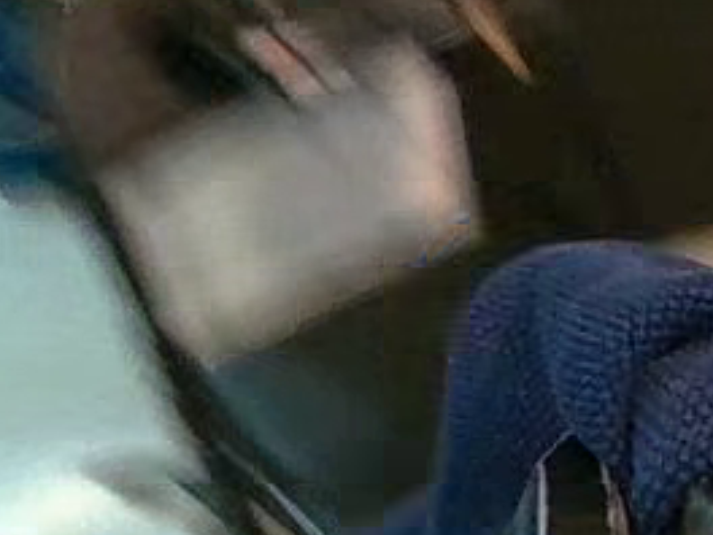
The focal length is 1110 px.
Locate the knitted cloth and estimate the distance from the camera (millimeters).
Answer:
(665, 366), 94 millimeters

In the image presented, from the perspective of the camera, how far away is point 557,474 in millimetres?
89

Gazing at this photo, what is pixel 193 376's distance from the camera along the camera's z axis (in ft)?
2.882

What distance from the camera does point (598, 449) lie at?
0.300 feet

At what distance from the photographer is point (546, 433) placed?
0.115 meters

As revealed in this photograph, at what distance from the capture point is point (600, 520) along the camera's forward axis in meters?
0.083
